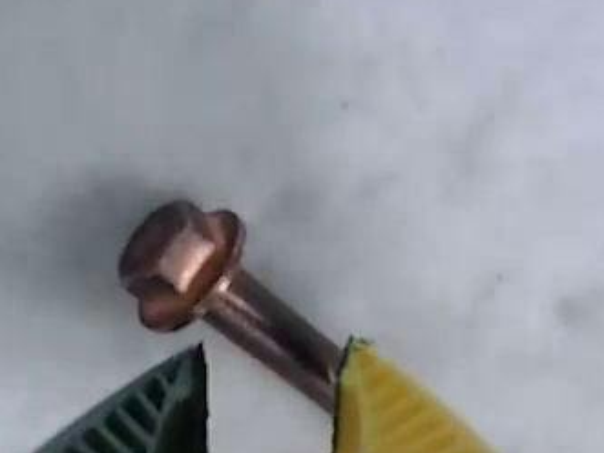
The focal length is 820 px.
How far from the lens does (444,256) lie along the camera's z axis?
5.85 inches

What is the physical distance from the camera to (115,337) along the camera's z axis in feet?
0.439

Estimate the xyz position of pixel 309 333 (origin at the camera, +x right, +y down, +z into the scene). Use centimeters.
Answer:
(0.1, 1.8, 13.7)

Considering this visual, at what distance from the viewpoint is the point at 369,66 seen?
5.32 inches

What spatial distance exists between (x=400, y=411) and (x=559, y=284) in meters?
0.064

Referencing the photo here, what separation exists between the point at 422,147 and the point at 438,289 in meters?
0.027

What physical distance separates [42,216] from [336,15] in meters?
0.056

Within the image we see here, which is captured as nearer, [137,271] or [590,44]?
[137,271]

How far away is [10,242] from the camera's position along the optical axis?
0.125 metres

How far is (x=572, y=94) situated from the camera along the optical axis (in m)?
0.148

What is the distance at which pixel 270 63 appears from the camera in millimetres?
130

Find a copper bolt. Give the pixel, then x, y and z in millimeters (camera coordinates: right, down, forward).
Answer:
(183,260), at (-17, 5, 120)

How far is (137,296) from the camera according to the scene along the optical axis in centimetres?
12.3

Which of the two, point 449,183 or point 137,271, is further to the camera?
point 449,183

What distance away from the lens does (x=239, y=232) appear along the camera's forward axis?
0.128 m

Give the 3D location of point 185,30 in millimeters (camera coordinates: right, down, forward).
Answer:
(-18, -30, 125)

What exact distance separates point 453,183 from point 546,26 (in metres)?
0.030

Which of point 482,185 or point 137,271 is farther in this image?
point 482,185
